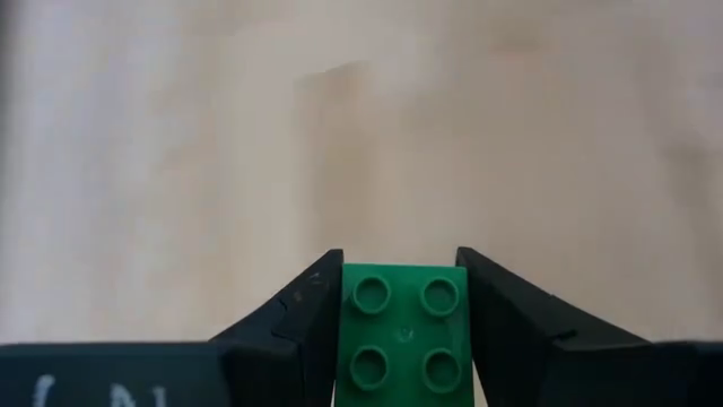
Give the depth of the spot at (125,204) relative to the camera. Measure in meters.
About 0.25 m.
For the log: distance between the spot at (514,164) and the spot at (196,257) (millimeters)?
Approximately 191 mm.
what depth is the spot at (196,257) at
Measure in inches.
About 9 in.
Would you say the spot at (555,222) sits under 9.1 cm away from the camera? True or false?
False
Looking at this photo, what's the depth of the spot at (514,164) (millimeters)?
Maybe 181 mm.
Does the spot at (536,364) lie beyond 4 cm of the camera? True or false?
True
